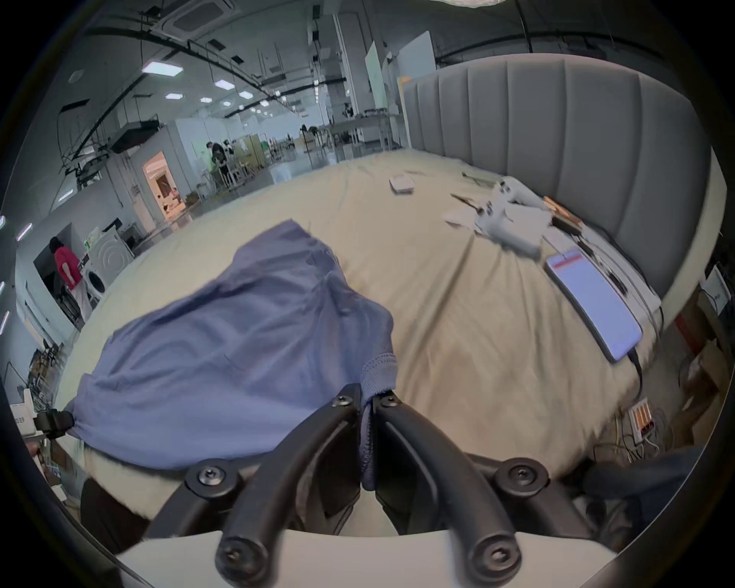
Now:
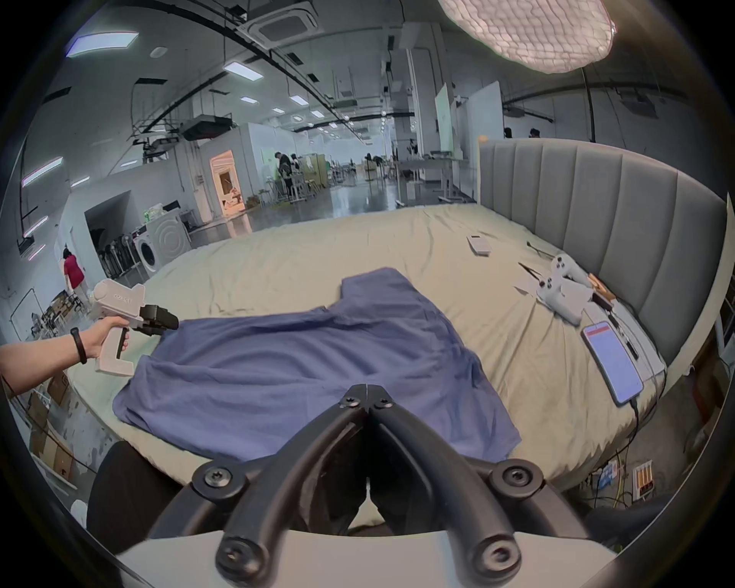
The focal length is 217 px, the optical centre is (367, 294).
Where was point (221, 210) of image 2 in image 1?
[163, 215]
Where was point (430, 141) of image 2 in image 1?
[364, 101]
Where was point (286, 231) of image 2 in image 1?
[208, 218]
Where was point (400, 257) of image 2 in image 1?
[308, 212]
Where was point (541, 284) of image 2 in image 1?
[479, 211]
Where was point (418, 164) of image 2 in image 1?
[350, 124]
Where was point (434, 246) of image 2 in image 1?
[349, 194]
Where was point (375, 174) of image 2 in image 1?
[314, 144]
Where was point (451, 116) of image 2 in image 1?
[382, 73]
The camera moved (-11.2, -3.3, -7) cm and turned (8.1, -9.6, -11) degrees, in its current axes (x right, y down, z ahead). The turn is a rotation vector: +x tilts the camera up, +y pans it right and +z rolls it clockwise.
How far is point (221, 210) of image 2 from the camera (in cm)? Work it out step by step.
Match in image 1: (163, 215)
Lens distortion: too large to triangulate
Estimated depth ≈ 608.9 cm
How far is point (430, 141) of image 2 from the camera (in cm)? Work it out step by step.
Match in image 1: (364, 101)
Lens distortion: too large to triangulate
Estimated depth ≈ 452.3 cm
